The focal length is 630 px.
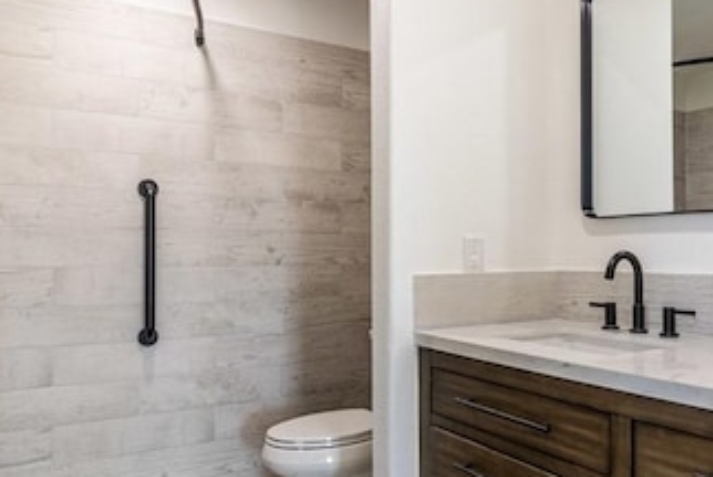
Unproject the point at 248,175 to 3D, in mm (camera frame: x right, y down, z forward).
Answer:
(-482, -289, 3053)

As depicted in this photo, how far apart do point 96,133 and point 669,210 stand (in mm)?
2262

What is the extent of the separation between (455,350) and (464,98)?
0.82 m

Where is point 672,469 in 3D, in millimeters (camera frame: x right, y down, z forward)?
(602, 439, 1104)

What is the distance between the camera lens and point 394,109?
74.3 inches

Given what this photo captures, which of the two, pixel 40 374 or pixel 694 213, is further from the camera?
pixel 40 374

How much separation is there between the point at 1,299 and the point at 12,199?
39 cm

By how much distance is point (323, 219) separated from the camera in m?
3.22

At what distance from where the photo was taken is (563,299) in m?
2.15

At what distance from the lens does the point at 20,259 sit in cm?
265

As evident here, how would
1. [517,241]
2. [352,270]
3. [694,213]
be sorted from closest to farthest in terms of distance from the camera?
[694,213] < [517,241] < [352,270]

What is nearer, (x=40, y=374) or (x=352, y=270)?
(x=40, y=374)

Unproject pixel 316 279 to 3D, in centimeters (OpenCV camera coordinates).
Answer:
(-18, 21, 319)

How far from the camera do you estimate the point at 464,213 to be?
2003 mm

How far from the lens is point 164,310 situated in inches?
112

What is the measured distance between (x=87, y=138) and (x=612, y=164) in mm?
2092

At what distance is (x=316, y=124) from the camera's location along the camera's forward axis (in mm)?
3220

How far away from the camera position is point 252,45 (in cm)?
309

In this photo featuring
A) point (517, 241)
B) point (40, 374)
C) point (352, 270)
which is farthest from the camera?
point (352, 270)

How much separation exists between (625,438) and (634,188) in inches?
39.7

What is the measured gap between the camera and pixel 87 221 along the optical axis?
9.03ft

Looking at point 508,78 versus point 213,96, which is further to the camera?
point 213,96

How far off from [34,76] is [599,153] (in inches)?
86.8
